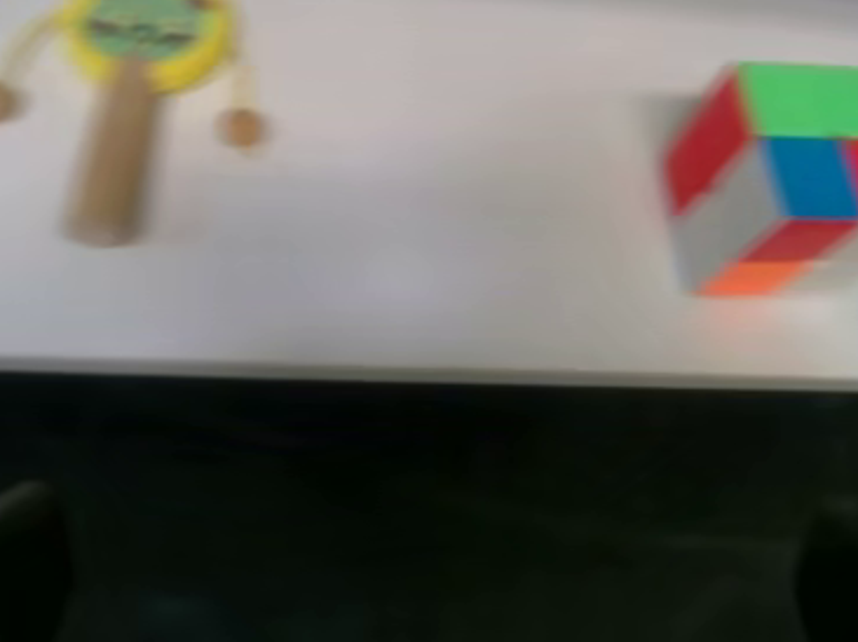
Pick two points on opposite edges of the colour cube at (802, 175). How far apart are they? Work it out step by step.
Actual span ≈ 6.3 cm
Endpoints: (785, 64), (819, 284)
Span in pixels = sqrt((819 - 785)^2 + (284 - 64)^2) = 223 px
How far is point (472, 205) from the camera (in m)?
0.230
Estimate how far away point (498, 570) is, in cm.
26.9
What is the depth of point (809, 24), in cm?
28.6
